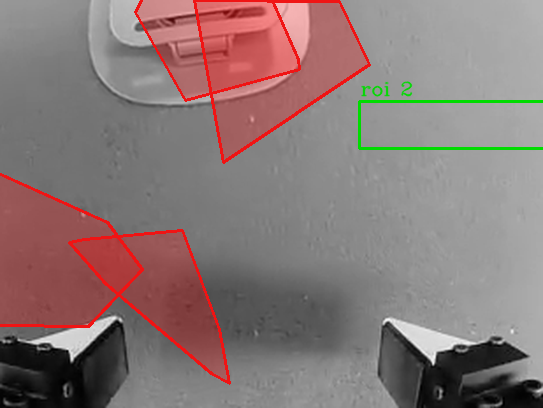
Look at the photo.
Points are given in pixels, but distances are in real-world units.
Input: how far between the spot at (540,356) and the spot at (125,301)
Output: 18.5 cm.
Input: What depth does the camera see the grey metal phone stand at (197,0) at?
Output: 10.4 cm.
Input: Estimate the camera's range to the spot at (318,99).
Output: 12.6 cm.
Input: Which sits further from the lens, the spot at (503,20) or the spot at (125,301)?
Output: The spot at (503,20).
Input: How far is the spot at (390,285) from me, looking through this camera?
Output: 12.6 cm.
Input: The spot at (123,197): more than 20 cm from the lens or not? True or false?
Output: False.
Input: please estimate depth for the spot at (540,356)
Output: 13.4 cm.
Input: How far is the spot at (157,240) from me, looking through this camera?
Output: 11.8 cm.
